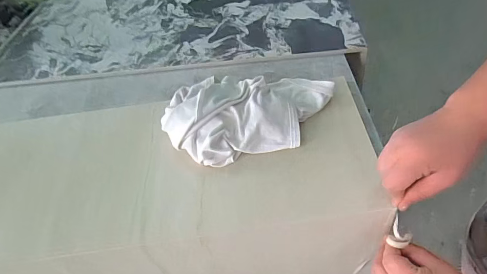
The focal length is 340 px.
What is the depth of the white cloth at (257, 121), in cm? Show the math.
Opposite edges: (167, 105), (327, 104)
Real size ≈ 23.2 cm
Size in the image = √((327 − 167)² + (105 − 104)²) = 160 px
Distance = focal length × real size ÷ size in the image = 340 × 23.2 ÷ 160 = 49.3 cm
